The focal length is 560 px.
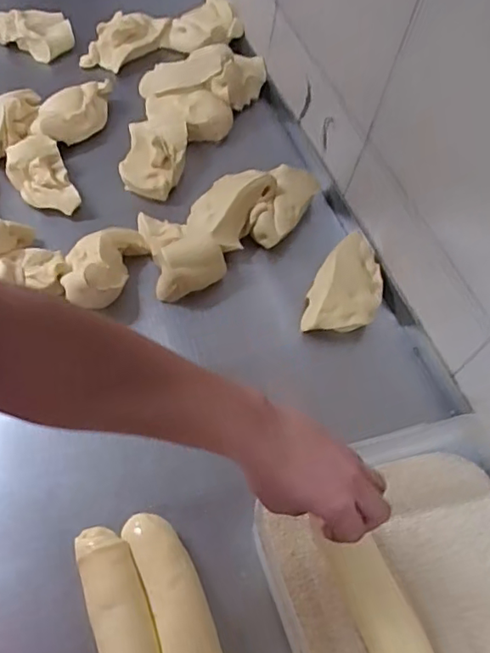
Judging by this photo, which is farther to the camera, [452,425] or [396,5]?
[396,5]

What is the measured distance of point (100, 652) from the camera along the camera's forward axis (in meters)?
0.463

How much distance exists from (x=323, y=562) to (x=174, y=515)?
0.161 m

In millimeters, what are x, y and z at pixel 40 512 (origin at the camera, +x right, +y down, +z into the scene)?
(-222, 202, 567)

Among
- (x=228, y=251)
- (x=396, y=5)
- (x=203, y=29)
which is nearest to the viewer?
(x=396, y=5)

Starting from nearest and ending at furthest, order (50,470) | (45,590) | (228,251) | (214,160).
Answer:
(45,590) → (50,470) → (228,251) → (214,160)

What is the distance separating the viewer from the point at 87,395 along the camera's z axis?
0.370m

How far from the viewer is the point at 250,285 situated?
74.8cm

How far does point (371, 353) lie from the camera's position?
2.427ft

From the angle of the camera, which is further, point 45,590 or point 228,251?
point 228,251

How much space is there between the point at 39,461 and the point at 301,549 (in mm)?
298

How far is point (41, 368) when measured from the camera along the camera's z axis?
1.155 ft

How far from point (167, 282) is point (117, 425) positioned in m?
0.337

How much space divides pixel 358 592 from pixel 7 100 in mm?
783

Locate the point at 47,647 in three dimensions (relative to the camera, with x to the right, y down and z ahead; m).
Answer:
(-0.191, 0.312, 0.495)

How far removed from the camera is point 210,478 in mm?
599

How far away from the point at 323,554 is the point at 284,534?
4.3cm

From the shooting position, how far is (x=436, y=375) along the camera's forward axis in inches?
28.60

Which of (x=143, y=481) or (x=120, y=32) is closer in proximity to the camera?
(x=143, y=481)

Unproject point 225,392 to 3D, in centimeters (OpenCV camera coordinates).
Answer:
(-1.6, 5.0, 41.5)

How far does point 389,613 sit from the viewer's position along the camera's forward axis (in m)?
0.531

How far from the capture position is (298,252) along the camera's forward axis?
31.19 inches

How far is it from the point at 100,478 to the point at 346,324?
350 millimetres
